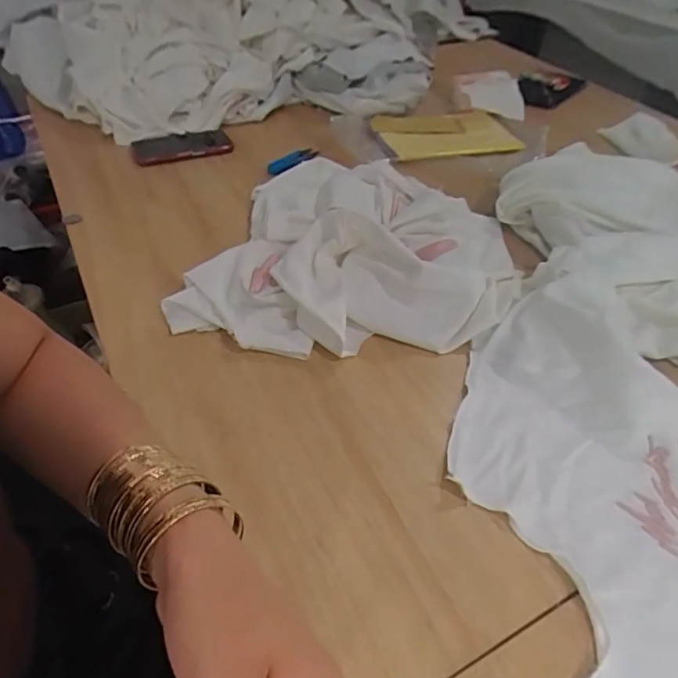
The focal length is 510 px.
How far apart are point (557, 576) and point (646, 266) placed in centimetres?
39.1

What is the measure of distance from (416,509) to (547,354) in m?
0.221

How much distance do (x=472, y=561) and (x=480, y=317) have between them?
260mm

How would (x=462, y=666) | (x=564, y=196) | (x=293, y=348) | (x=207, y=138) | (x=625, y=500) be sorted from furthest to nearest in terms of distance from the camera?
(x=207, y=138), (x=564, y=196), (x=293, y=348), (x=625, y=500), (x=462, y=666)

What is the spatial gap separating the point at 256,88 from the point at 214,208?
430mm

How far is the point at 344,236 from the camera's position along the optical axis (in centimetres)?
58.3

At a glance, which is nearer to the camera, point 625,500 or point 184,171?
point 625,500

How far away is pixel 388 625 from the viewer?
37.3 cm

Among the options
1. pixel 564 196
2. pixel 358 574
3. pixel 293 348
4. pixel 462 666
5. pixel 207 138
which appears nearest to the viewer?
pixel 462 666

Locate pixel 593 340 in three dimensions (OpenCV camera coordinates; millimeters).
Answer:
(256, 2, 516)

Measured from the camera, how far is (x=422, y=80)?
1149 mm

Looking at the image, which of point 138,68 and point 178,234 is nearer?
point 178,234

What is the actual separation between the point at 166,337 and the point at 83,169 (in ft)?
1.554

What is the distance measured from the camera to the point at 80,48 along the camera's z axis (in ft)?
3.168

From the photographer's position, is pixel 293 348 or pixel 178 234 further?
pixel 178 234

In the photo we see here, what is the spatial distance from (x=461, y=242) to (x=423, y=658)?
492 millimetres

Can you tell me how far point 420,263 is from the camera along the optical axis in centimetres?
56.2

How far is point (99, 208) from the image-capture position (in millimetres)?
787

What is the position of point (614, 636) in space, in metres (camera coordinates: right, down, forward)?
(0.195, 0.211, 0.363)

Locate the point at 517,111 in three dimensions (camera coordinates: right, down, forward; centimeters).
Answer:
(38.0, -48.3, 108.9)

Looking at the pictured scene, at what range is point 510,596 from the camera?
389mm

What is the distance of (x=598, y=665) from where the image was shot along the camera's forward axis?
1.146 feet

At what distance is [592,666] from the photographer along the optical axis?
13.80 inches
